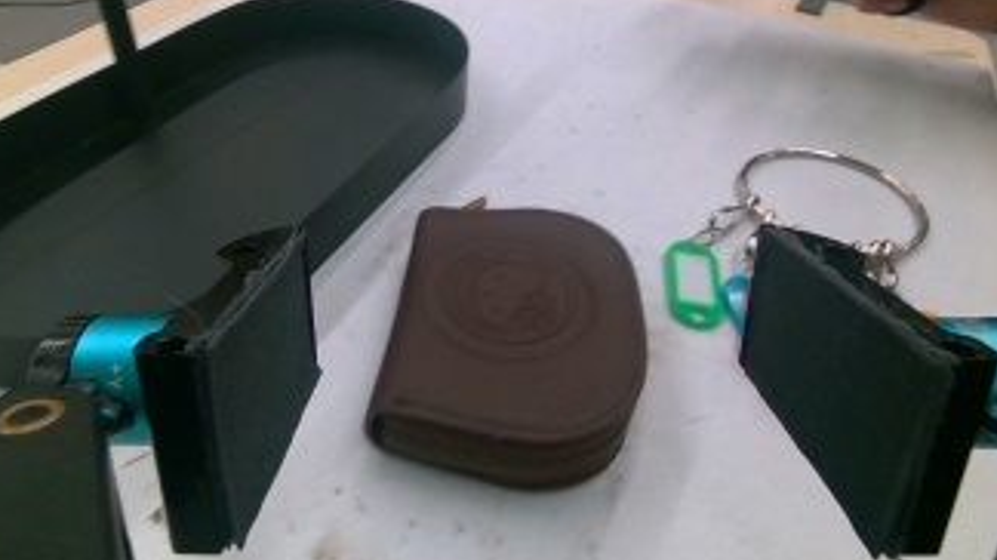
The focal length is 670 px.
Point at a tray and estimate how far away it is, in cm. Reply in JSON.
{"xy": [170, 155], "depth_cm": 32.9}
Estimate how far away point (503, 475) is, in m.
0.200
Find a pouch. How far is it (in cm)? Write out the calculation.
Position in the image: (512, 340)
Endpoints: (399, 313), (643, 377)
Size in the image = sqrt((643 - 399)^2 + (377 - 313)^2) = 252 px
Actual size ≈ 8.2 cm
Distance = focal length * actual size / size in the image = 670 * 8.2 / 252 = 21.8 cm
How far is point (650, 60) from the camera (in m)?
0.431
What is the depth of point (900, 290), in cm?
28.4
